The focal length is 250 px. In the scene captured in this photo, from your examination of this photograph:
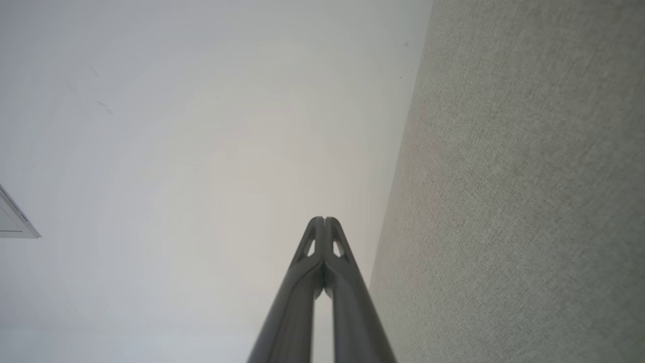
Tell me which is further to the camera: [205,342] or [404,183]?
[205,342]

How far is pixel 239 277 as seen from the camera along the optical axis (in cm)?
71.0

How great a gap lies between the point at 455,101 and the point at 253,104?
1.378ft

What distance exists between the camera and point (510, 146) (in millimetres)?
158

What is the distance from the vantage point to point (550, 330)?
0.422ft

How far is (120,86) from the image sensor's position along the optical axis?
48.6 centimetres

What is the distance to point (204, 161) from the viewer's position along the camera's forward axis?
56.4cm

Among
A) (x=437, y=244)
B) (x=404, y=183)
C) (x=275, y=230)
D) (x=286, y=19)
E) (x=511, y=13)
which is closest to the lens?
(x=511, y=13)

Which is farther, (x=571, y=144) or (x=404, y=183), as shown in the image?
(x=404, y=183)

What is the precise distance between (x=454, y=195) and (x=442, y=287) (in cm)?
8.9

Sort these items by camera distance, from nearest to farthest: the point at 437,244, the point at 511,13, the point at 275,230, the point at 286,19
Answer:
the point at 511,13
the point at 437,244
the point at 286,19
the point at 275,230

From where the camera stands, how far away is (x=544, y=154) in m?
0.133

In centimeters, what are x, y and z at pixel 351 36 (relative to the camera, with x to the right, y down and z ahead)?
(6.1, -29.7, 50.8)

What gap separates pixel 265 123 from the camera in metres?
0.545

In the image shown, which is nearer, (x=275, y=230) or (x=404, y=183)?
(x=404, y=183)

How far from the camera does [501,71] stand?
0.543ft

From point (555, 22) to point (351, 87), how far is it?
0.428 meters

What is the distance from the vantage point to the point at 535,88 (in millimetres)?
139

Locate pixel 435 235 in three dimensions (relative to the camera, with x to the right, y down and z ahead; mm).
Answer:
(113, 55, 248)

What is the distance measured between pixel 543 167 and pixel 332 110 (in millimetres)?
444

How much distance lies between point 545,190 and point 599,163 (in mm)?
30

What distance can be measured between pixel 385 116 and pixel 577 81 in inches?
18.01

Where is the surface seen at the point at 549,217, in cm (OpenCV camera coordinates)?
(12.2, 2.0, 13.0)
